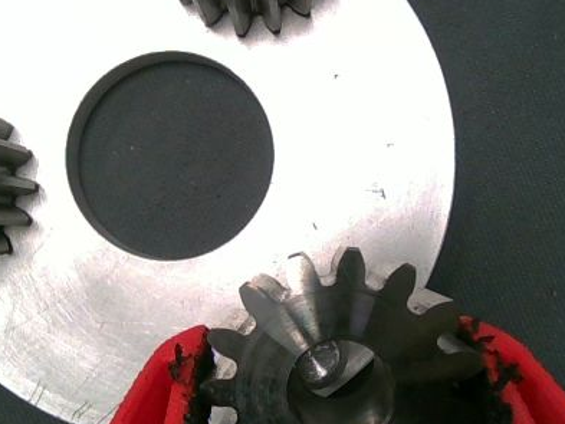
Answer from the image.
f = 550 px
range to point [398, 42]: 14 centimetres
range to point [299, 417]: 8 centimetres
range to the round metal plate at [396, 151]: 14 centimetres
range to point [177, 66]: 14 centimetres
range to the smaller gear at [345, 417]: 8 centimetres
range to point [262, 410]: 8 centimetres
